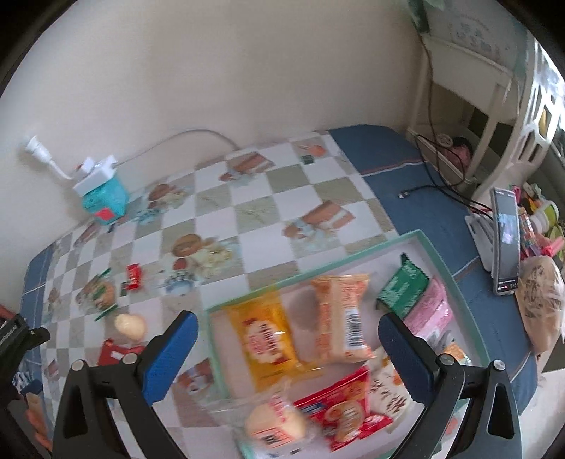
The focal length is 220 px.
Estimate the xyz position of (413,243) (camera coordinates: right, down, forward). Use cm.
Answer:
(17.5, -0.8, 26.3)

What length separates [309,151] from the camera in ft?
1.281

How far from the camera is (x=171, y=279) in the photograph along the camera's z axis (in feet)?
0.920

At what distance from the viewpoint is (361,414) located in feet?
0.450

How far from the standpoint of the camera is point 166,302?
0.864 feet

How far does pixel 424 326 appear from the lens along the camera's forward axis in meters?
0.181

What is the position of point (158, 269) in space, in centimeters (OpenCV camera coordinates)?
(-19.6, 3.2, 29.1)

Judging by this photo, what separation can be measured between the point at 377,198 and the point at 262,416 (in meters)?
0.331

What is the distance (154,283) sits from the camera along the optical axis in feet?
0.917

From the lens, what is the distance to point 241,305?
22.1cm

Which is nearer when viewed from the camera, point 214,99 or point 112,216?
point 214,99

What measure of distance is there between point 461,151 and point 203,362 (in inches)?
28.06

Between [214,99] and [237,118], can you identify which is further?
[237,118]

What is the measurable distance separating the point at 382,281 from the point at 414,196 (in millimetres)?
177

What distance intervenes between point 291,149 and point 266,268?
250 millimetres

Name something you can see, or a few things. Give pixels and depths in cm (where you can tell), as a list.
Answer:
- pale round snack (130, 324): 22.2 cm
- yellow packet (263, 339): 18.7 cm
- orange packet (340, 317): 19.7 cm
- green packet (404, 286): 22.0 cm
- tray (455, 282)

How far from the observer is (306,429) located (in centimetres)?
15.4

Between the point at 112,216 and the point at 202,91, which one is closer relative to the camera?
the point at 202,91
